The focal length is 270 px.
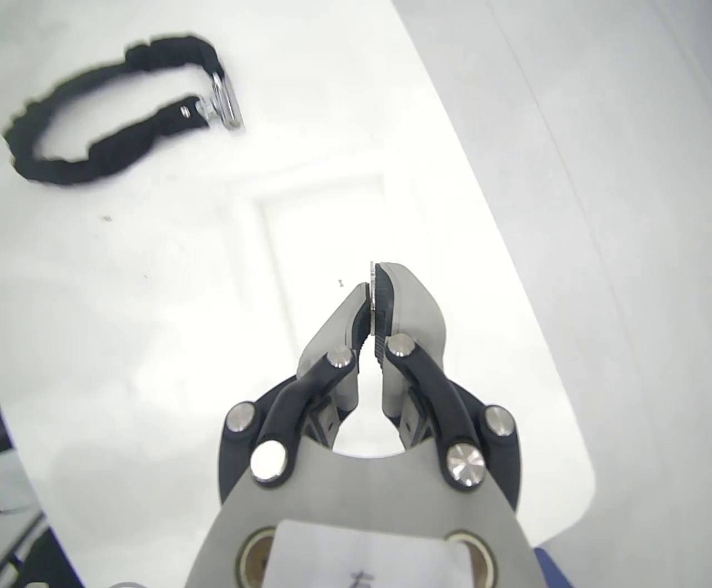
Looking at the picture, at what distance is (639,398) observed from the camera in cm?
87.1

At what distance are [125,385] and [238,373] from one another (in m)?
0.112

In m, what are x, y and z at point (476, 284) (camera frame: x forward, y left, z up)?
(0.259, -0.116, -0.004)

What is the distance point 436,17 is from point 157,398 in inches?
53.36

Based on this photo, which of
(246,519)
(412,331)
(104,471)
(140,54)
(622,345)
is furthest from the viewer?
(622,345)

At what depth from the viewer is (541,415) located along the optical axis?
255 mm

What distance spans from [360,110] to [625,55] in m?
1.537

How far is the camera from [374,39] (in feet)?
0.908

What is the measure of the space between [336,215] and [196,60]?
0.760 ft

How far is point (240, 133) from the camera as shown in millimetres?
271

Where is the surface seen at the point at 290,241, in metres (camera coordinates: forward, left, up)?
(0.263, 0.065, 0.038)

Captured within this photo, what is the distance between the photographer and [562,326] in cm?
86.4

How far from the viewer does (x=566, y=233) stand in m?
0.894

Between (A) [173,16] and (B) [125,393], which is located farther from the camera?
(A) [173,16]

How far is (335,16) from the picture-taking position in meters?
0.278

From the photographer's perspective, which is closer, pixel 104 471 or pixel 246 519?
pixel 246 519

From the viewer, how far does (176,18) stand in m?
0.279
